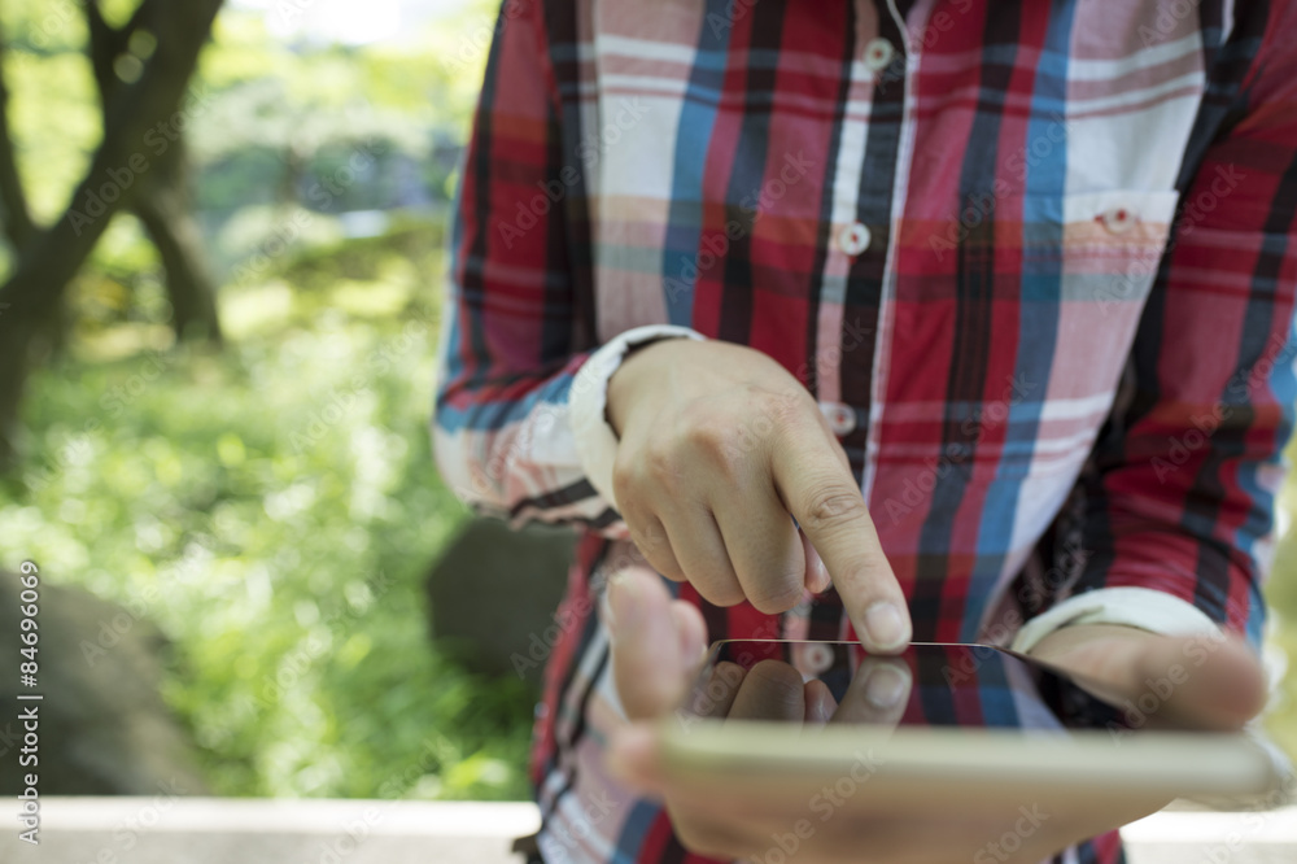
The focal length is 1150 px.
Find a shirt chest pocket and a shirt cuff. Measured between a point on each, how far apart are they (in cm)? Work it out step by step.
Shirt chest pocket: at (1082, 314), depth ~ 54.6 cm
Shirt cuff: at (1122, 614), depth ~ 51.3 cm
Offset in the image plane ~ 13.7 cm
Depth offset = 54.6 - 51.3 = 3.3 cm
Straight-line distance = sqrt(offset in the image plane**2 + depth offset**2) = sqrt(13.7**2 + 3.3**2) = 14.1 cm
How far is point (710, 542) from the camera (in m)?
0.437
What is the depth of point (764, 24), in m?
0.552
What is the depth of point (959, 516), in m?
0.570
